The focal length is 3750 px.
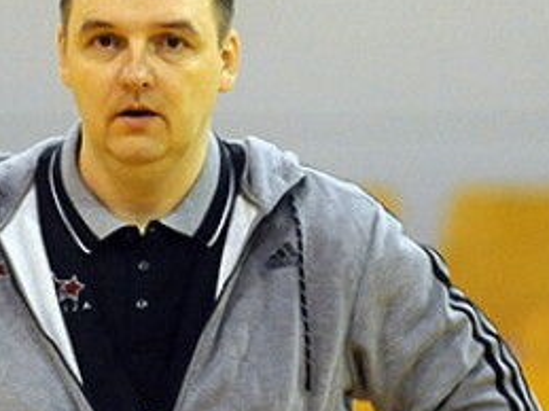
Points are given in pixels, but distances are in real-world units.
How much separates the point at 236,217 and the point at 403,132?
9.03m

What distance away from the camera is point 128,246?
658cm

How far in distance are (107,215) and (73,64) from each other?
0.90 ft

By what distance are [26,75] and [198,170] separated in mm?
9734

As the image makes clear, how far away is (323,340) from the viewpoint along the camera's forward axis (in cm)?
650

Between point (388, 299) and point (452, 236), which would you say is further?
point (452, 236)

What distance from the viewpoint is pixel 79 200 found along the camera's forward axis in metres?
6.69

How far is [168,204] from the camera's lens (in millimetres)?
6667

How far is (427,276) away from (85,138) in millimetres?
660

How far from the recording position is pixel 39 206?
22.1ft

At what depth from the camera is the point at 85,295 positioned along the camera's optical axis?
6491 millimetres

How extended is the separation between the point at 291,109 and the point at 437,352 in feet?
30.9

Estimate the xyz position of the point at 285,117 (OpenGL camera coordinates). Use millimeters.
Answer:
(45, 373, -15915)

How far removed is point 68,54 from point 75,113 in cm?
893

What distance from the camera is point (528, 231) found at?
15.2m

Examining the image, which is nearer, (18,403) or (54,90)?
(18,403)

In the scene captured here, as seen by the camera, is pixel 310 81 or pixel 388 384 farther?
pixel 310 81

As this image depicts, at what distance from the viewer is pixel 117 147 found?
21.3ft

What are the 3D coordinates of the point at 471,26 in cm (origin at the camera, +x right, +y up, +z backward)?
(85, 77, -1624)

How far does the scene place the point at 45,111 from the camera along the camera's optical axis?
16244 millimetres

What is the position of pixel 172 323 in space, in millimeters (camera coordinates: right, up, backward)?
(-176, -203, -6477)
